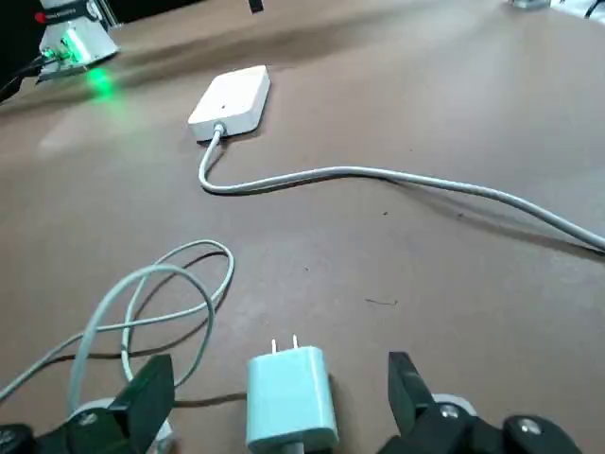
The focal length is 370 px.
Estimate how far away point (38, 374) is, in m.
0.253
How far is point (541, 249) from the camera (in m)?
0.237
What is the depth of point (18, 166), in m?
0.563
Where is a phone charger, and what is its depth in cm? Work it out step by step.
Location: (292, 400)
Edge pixels: (247, 394), (332, 394)
Size in the image = 332 - 247 = 85 px
Actual size ≈ 4.2 cm
Depth = focal length * actual size / size in the image = 370 * 4.2 / 85 = 18.3 cm
